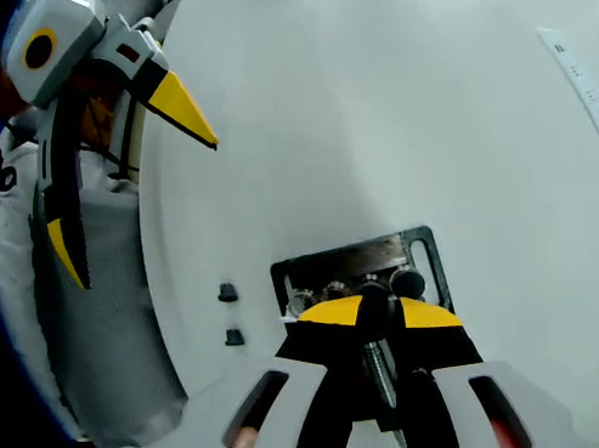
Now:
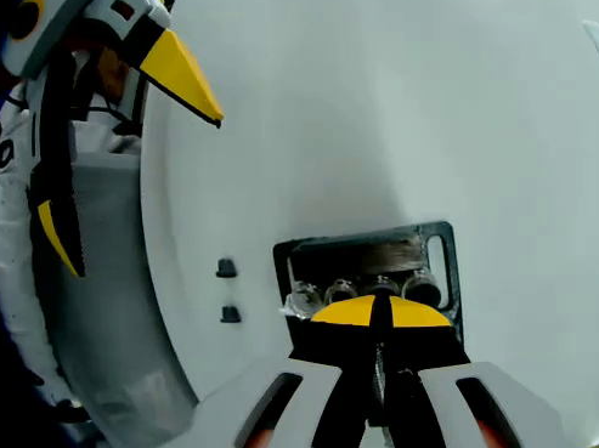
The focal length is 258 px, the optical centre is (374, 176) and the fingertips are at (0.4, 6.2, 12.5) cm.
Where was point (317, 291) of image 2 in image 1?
[312, 297]
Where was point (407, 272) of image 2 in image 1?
[393, 268]
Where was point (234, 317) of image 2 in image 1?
[238, 340]
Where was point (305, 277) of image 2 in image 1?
[302, 285]
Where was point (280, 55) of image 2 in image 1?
[260, 93]
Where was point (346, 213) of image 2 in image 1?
[333, 228]
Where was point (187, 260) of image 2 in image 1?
[188, 289]
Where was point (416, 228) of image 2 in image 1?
[398, 234]
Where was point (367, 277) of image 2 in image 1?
[356, 278]
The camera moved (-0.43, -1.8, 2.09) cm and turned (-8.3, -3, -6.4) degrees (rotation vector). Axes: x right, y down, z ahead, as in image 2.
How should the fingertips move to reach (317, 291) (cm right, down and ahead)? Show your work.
Match in image 1: (312, 297)
Lens distortion: significant, but it mostly cancels in the depth
With the camera's turn undone = (312, 297) rotated by (8.3, 3, 6.4) degrees = (319, 247)
Disparity in y = 247 - 291 = -44 px
Pixels from centre = 247 - 176 = 71 px
Depth = (focal length * move down - pixels from centre * move ahead) / disparity = (258 * (-1.8) - 71 * 2.09) / (-44) = (-464.4 - 148.39) / (-44) = -612.79 / (-44) = 13.9 cm
Right of the camera ~ -3.3 cm
Down from the camera ~ 6.9 cm
Offset = (right, down, depth) - fingertips = (-3.3, 6.9, 13.9) - (0.4, 6.2, 12.5) = (-3.7, 0.7, 1.4) cm
Between the fingers? maybe
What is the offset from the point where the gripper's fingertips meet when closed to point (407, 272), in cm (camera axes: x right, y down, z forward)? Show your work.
Match in image 1: (393, 268)
Lens distortion: small
With the camera's turn undone = (393, 268) rotated by (8.3, 3, 6.4) degrees = (398, 230)
Disparity in y = 230 - 272 = -42 px
Pixels from centre = 230 - 176 = 54 px
Depth = (focal length * move down - pixels from centre * move ahead) / disparity = (258 * (-1.8) - 54 * 2.09) / (-42) = (-464.4 - 112.86) / (-42) = -577.26 / (-42) = 13.7 cm
Right of the camera ~ 1.9 cm
Down from the camera ~ 5.4 cm
Offset = (right, down, depth) - fingertips = (1.9, 5.4, 13.7) - (0.4, 6.2, 12.5) = (1.5, -0.8, 1.2) cm
Between the fingers? maybe
